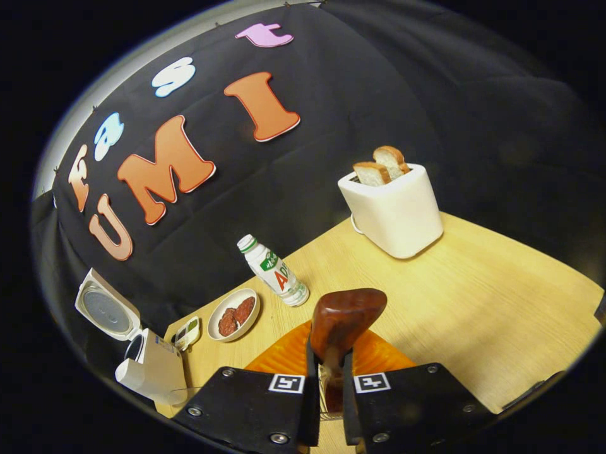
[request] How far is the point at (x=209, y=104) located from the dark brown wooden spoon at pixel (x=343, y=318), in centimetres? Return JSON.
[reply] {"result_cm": 75.1}
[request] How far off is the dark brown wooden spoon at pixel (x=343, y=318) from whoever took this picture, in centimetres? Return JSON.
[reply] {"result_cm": 7.2}
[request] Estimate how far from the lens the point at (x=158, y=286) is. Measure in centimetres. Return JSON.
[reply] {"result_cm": 66.5}
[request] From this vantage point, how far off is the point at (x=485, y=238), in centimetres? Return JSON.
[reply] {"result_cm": 24.5}
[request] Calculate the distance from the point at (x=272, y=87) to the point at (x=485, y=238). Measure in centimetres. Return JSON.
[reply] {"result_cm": 75.0}
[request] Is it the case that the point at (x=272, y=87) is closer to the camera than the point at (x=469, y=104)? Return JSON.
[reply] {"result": false}
